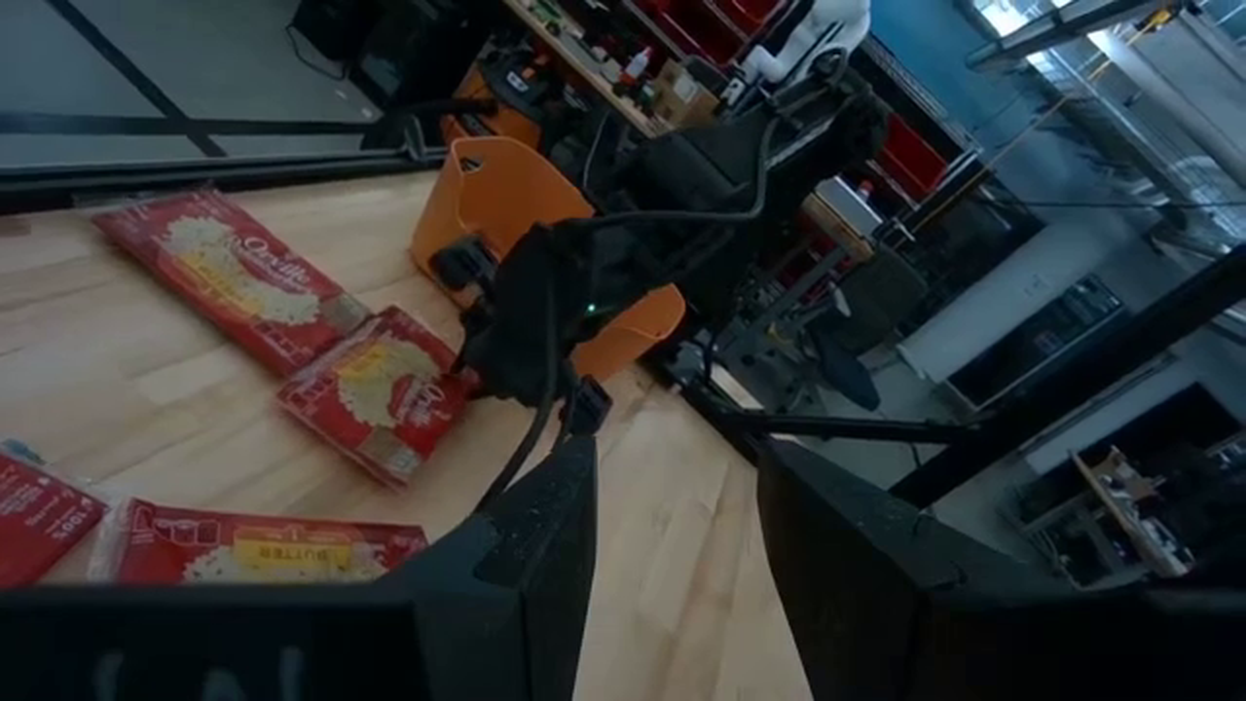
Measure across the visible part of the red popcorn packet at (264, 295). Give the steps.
Actual span ~ 16.0 cm
Opposite edges: (148, 202), (328, 346)
Apparent span = sqrt((328 - 148)**2 + (346 - 202)**2) = 231 px
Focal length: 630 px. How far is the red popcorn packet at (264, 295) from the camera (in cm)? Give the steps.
Distance from the camera = focal length * actual span / apparent span = 630 * 16.0 / 231 = 43.6 cm
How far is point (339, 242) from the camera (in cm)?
57.0
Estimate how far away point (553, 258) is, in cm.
36.8
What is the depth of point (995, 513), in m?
5.125
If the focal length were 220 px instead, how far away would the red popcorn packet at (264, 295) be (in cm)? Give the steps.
Distance from the camera = focal length * actual span / apparent span = 220 * 16.0 / 231 = 15.2 cm
